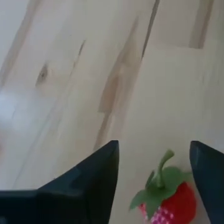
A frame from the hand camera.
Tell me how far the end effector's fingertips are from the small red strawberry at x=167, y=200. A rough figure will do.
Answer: 3 centimeters.
